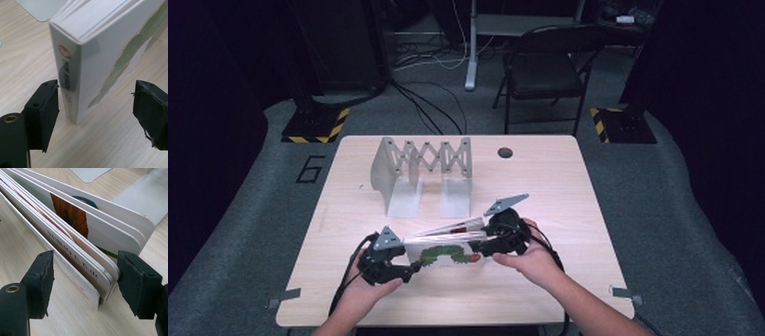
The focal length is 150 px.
Prompt: How much distance separates the camera from point 104,175? I need it in meters. Format: JSON
Response: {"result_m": 0.296}

Prompt: Find the depth of point 136,178. I need it in meters. Format: JSON
Response: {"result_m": 0.284}

Prompt: Report the depth value at point 107,304. I need it in meters. Format: JSON
Response: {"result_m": 0.201}

Prompt: If you measured straight from point 107,304 to point 89,307 with a ruler, what would you get? I need it in meters. Format: JSON
Response: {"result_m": 0.023}

Prompt: Tell me the distance from the camera to point 167,228. I need it in meters. Format: JSON
Response: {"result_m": 0.237}

